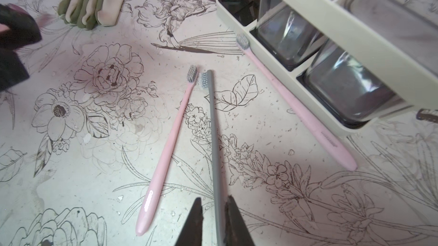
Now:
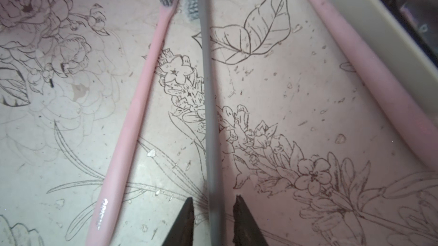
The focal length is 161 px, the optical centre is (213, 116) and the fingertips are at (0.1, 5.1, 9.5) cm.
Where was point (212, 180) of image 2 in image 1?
[215, 179]
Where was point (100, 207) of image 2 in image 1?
[146, 199]
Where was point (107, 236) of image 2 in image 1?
[149, 220]
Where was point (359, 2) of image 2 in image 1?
[288, 80]
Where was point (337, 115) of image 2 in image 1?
[288, 138]
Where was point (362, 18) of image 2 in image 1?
[292, 87]
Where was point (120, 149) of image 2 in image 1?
[161, 162]
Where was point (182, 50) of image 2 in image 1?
[199, 104]
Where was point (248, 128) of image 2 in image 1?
[237, 147]
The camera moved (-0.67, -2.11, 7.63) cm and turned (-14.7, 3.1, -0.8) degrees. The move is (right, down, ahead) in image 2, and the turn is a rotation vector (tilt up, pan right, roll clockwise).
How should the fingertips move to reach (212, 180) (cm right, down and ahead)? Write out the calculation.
Match in image 1: (215, 179)
Lens distortion: small
Corrected for the turn = (215, 179) rotated by (14.7, -3.1, 0.8) degrees = (206, 135)
Shift in y = 135 - 180 = -45 px
Pixels from centre = 135 - 116 = 19 px
Depth = (focal length × move down - pixels from centre × move ahead) / shift = (161 × (-2.11) - 19 × 7.63) / (-45) = (-339.71 - 144.97) / (-45) = -484.68 / (-45) = 10.8 cm
Right of the camera ≈ -0.1 cm
Down from the camera ≈ 4.0 cm
Offset = (right, down, depth) - fingertips = (-0.1, 4.0, 10.8) - (0.1, 5.1, 9.5) = (-0.2, -1.1, 1.3) cm
Between the fingers? no
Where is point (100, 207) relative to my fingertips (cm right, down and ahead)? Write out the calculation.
Match in image 1: (146, 199)
Lens distortion: small
Corrected for the turn = (146, 199) rotated by (14.7, -3.1, 0.8) degrees = (141, 152)
Shift in y = 152 - 207 = -55 px
Pixels from centre = 152 - 116 = 36 px
Depth = (focal length × move down - pixels from centre × move ahead) / shift = (161 × (-2.11) - 36 × 7.63) / (-55) = (-339.71 - 274.68) / (-55) = -614.39 / (-55) = 11.2 cm
Right of the camera ≈ -7.9 cm
Down from the camera ≈ 6.0 cm
Offset = (right, down, depth) - fingertips = (-7.9, 6.0, 11.2) - (0.1, 5.1, 9.5) = (-8.0, 0.9, 1.7) cm
Between the fingers? no
